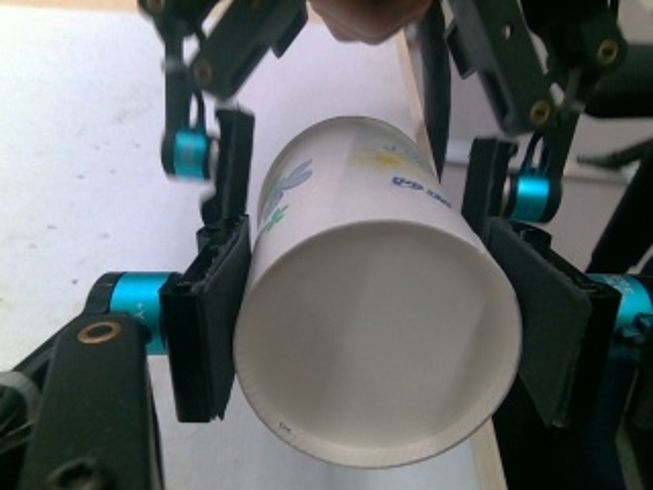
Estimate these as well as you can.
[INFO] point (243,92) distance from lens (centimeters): 35
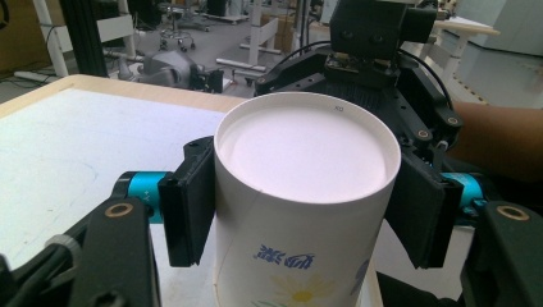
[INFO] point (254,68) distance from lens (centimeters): 259
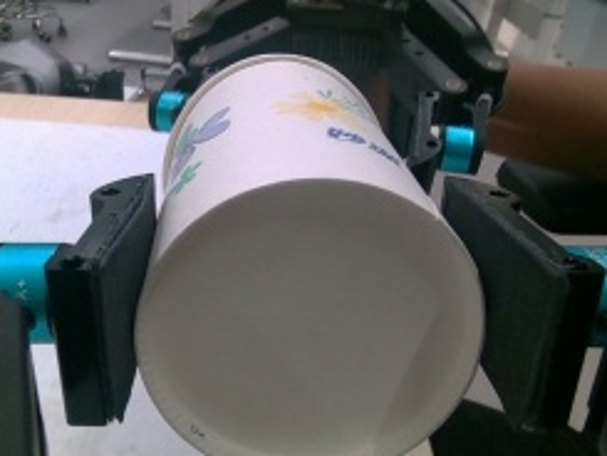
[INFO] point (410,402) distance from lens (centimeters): 9
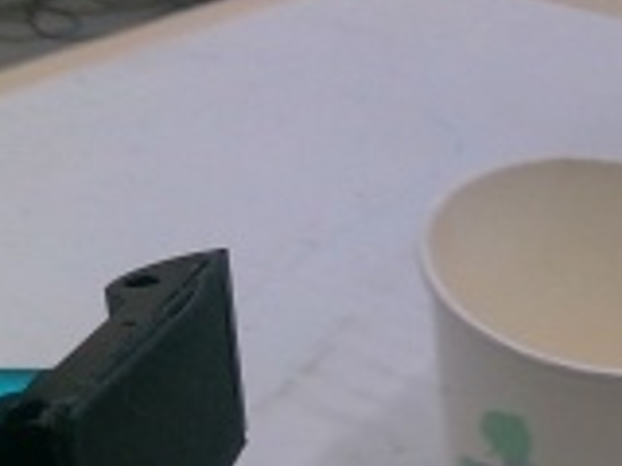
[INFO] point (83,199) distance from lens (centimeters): 34
